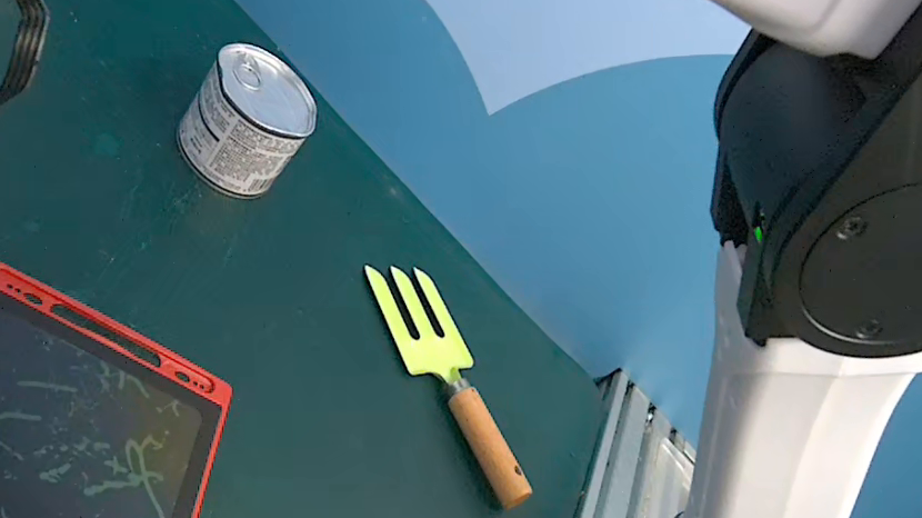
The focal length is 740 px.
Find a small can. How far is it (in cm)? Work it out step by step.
Location: (248, 121)
Endpoints: (202, 175), (285, 65)
Size in the image = √((285 − 202)² + (175 − 65)²) = 138 px
Real size ≈ 8.7 cm
Depth = focal length × real size ÷ size in the image = 740 × 8.7 ÷ 138 = 46.7 cm
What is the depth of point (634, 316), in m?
0.652
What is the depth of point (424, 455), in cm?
47.5
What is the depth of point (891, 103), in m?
0.177
